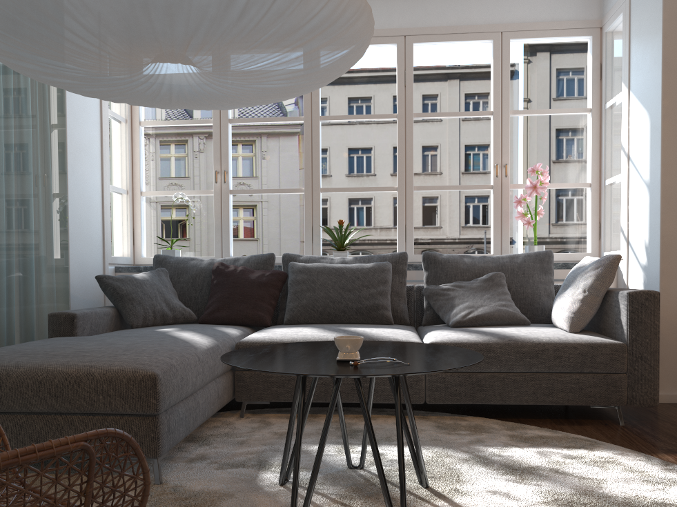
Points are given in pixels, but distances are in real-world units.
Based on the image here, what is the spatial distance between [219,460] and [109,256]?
7.77 ft

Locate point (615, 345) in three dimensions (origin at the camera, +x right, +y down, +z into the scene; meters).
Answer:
(1.32, 0.44, 2.90)

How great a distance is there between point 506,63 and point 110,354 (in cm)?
349

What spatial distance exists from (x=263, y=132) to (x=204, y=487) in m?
61.3

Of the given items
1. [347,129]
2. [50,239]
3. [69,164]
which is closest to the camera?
[50,239]

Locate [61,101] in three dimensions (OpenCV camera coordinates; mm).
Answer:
(-1657, -910, 3710)

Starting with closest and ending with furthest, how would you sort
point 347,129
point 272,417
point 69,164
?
point 272,417
point 69,164
point 347,129

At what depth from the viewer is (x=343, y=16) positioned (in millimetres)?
2002

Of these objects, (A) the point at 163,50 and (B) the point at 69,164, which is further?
(B) the point at 69,164

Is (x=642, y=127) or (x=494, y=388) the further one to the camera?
(x=642, y=127)

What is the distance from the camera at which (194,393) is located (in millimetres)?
2486

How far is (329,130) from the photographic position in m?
61.1

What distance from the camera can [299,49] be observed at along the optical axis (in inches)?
81.8

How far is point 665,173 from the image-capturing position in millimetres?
3464

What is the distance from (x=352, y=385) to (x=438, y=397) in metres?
0.43

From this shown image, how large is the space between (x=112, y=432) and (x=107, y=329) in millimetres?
2443

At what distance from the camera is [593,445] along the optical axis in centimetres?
251

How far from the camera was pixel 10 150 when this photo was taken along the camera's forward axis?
3184 mm

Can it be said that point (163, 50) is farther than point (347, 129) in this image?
No

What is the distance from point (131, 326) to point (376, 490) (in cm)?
198

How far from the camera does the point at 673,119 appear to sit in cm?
347

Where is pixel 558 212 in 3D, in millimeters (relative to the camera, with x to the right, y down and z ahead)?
(18427, -3374, 51611)

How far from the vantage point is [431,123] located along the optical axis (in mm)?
58154
